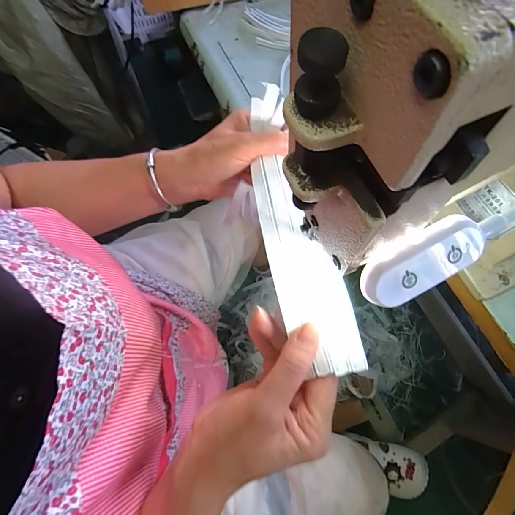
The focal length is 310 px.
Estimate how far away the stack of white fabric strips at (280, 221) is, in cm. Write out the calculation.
Endpoints: (251, 98), (344, 375)
Actual span ≈ 24.9 cm
Span in the image = √((344 - 251)² + (375 - 98)²) = 292 px
Depth = focal length · actual span / span in the image = 310 · 24.9 / 292 = 26.4 cm
